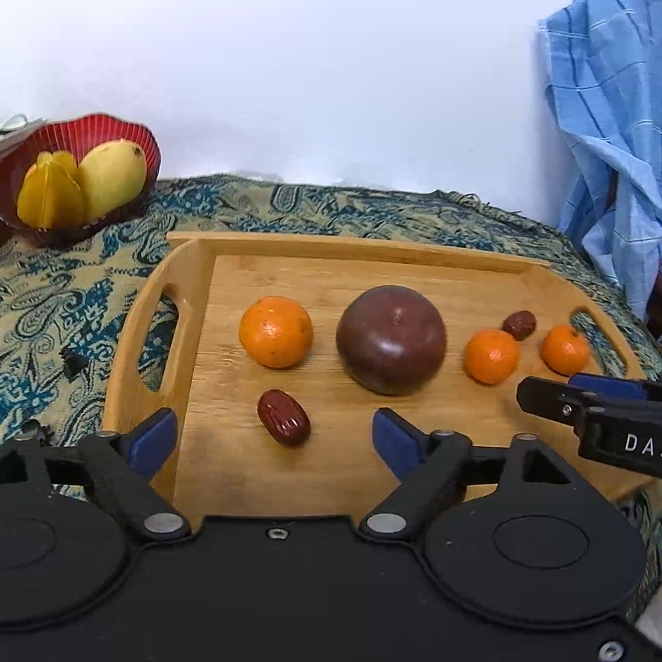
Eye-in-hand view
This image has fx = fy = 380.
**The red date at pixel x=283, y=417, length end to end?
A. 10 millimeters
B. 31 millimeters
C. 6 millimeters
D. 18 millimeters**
B.

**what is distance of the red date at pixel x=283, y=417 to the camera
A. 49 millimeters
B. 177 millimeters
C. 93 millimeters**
B.

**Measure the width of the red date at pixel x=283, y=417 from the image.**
20 millimeters

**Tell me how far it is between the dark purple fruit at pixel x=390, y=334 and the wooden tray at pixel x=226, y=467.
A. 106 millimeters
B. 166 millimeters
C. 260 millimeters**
A.

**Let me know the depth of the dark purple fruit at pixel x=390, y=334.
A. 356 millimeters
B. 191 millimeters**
B.

